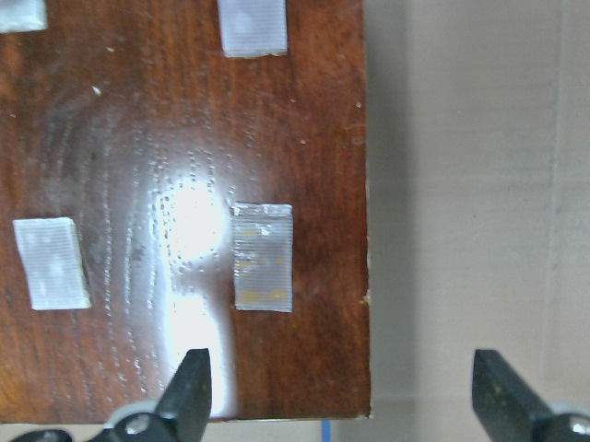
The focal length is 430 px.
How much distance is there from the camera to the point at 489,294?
0.443 metres

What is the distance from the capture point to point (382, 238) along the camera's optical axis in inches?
17.19

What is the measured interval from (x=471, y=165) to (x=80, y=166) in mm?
346

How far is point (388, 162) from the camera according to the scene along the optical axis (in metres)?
0.422

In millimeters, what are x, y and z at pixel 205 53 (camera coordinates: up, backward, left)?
(86, -216, 47)

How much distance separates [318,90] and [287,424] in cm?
39.3

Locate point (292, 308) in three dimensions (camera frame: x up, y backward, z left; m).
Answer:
(-0.048, -0.239, 0.003)

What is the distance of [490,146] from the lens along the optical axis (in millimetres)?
416

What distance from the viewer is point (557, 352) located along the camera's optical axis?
45.3cm

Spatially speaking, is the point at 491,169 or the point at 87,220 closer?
the point at 87,220

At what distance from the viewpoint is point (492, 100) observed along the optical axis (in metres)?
0.409

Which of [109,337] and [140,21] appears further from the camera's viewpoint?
[109,337]

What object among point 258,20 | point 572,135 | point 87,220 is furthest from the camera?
point 572,135

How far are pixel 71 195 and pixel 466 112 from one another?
349mm

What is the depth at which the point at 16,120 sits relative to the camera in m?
0.224

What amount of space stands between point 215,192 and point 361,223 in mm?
80

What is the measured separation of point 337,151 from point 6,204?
0.594 feet

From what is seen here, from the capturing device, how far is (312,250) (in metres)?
0.232

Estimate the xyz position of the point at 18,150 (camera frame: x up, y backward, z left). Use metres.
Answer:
(0.038, -0.226, 0.148)

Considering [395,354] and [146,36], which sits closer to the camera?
[146,36]

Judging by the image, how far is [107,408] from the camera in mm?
255

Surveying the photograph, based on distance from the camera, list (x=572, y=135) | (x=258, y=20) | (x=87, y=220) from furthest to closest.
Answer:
(x=572, y=135) → (x=87, y=220) → (x=258, y=20)

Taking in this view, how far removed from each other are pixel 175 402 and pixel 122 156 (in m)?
0.153
